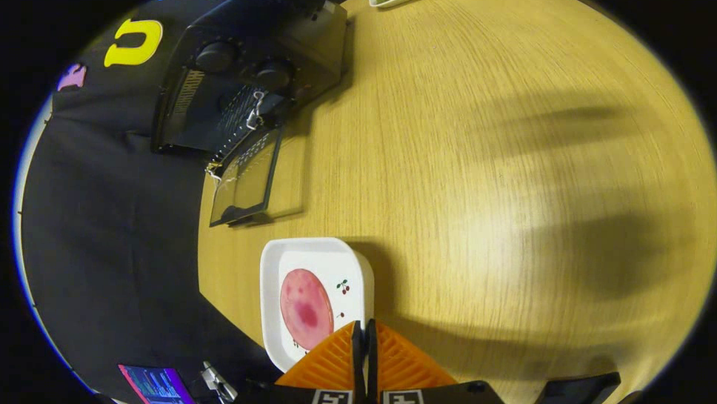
Given pixel (563, 322) and pixel (347, 305), the farther one from the lens is pixel (347, 305).
Measured from the camera, pixel (365, 185) is 20.5 cm away.
A string stretched from pixel (563, 322) to pixel (566, 204) would measure 7.9 cm.
Pixel (426, 271) sits 15.5 cm from the camera.
Pixel (513, 147) has a depth from the camera of 12.5 cm.
Pixel (566, 204) appears at a camera distance of 10.0 cm.
